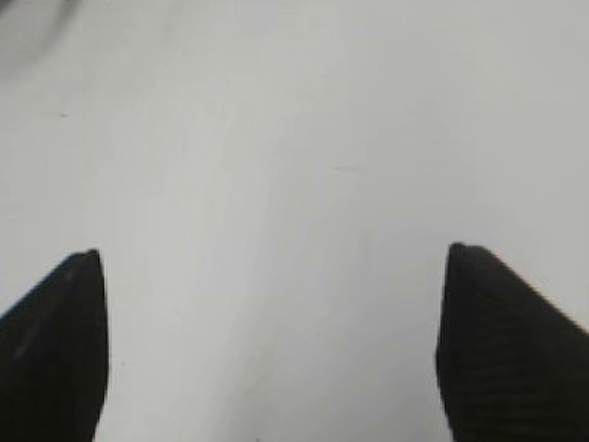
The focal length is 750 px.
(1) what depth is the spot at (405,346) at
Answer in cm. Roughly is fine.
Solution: The range from the camera to the spot at (405,346) is 35 cm.
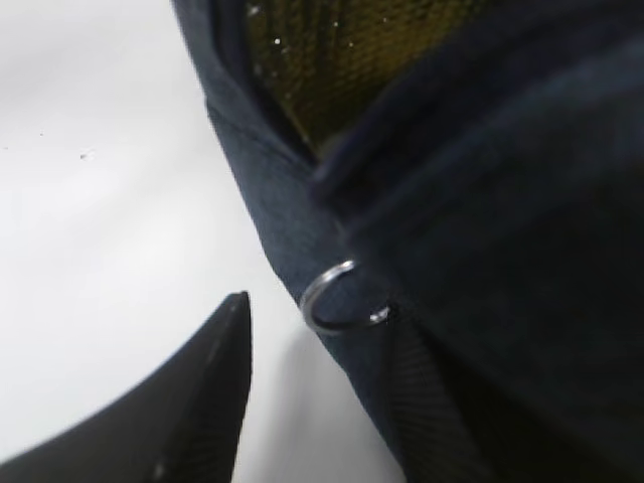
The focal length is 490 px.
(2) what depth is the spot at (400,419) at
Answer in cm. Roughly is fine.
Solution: The range from the camera to the spot at (400,419) is 11 cm.
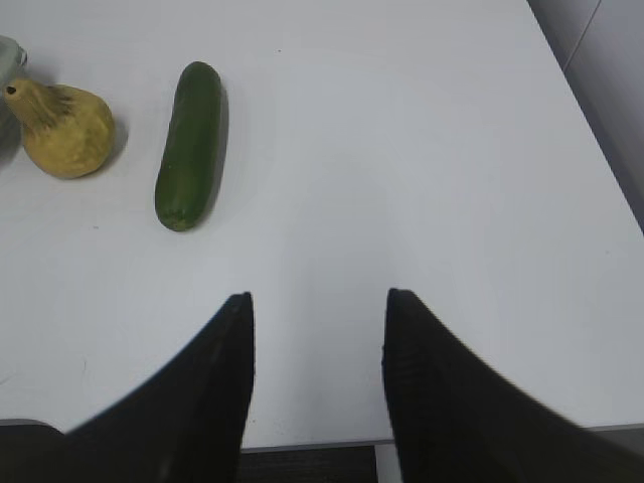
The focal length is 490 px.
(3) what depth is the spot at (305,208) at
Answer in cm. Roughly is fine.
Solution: The range from the camera to the spot at (305,208) is 42 cm.
